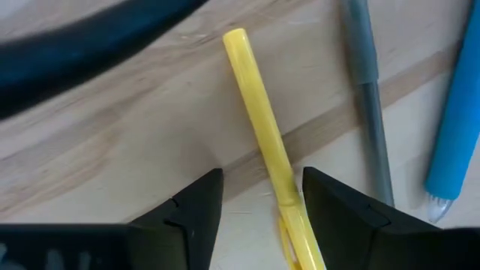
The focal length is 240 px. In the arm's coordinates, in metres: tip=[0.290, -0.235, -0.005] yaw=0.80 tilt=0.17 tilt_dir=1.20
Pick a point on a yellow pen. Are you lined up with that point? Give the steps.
Yellow pen: pixel (259, 120)
Going straight down, the gripper lands at: (262, 176)
Error right in the image: about -0.003 m
Error up in the image: about 0.028 m
Image right, in the arm's axes = (cos(yaw), sin(yaw)) = (cos(0.80), sin(0.80)) = (0.697, 0.717)
Image up, in the arm's axes = (-sin(yaw), cos(yaw)) = (-0.717, 0.697)
Move = error right * image right + error up * image up = -0.003 * (0.697, 0.717) + 0.028 * (-0.717, 0.697) = (-0.022, 0.017) m
Target = tip + move = (0.290, -0.235) + (-0.022, 0.017) = (0.268, -0.218) m
Length of the move = sqrt((-0.022)^2 + 0.017^2) = 0.028 m
Lined up (within 0.02 m)? 0.028 >= 0.02, so no
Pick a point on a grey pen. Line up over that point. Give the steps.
Grey pen: pixel (367, 90)
Going straight down, the gripper lands at: (262, 176)
Error right in the image: about 0.047 m
Error up in the image: about 0.038 m
Image right, in the arm's axes = (cos(yaw), sin(yaw)) = (cos(0.80), sin(0.80)) = (0.697, 0.717)
Image up, in the arm's axes = (-sin(yaw), cos(yaw)) = (-0.717, 0.697)
Move = error right * image right + error up * image up = 0.047 * (0.697, 0.717) + 0.038 * (-0.717, 0.697) = (0.006, 0.060) m
Target = tip + move = (0.290, -0.235) + (0.006, 0.060) = (0.296, -0.175) m
Length of the move = sqrt(0.006^2 + 0.060^2) = 0.060 m
Lined up before the move (within 0.02 m)? 0.060 >= 0.02, so no
